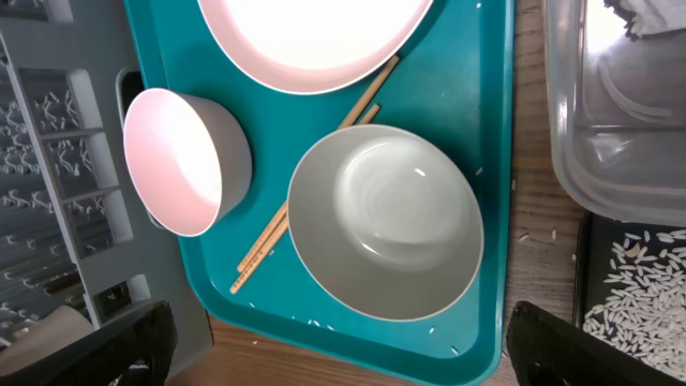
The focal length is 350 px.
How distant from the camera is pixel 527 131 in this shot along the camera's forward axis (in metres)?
0.192

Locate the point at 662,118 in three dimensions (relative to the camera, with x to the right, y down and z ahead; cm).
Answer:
(14.7, -3.3, 15.7)

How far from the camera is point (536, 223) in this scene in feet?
0.665

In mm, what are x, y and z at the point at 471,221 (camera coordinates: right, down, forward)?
(75, 17, 199)

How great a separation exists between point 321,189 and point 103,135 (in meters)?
0.214

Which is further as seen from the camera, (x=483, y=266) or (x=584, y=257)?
(x=483, y=266)

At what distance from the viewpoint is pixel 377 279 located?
24.1 cm

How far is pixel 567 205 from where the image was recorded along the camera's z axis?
0.193 m

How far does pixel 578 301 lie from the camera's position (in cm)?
19.9

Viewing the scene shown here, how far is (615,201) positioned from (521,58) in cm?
11.7

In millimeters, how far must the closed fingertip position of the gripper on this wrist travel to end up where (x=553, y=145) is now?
79

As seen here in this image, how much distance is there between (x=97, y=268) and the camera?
300mm

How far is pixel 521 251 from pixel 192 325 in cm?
33.5

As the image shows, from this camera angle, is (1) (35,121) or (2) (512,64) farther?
(1) (35,121)

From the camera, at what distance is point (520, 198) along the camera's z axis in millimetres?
203

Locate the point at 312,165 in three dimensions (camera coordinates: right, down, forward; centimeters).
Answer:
(-1.7, -1.6, 21.7)

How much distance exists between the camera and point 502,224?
0.198m

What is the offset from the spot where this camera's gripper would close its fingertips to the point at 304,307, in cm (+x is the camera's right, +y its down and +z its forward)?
(-3.1, 6.9, 21.8)

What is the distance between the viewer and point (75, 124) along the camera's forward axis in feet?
0.954

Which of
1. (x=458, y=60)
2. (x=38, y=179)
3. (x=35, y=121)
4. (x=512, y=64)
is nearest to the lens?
(x=512, y=64)

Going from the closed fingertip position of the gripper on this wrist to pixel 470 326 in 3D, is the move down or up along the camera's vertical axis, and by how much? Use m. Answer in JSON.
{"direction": "down", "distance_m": 0.058}

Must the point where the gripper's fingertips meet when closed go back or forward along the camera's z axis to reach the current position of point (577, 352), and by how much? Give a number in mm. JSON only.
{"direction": "back", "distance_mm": 27}

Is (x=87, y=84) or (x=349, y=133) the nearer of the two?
(x=349, y=133)

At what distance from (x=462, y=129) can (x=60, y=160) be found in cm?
31.0

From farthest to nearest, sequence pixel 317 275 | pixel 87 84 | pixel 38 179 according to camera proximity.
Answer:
pixel 38 179
pixel 87 84
pixel 317 275

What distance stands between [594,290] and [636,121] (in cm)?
9.4

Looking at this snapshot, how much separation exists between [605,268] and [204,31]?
324mm
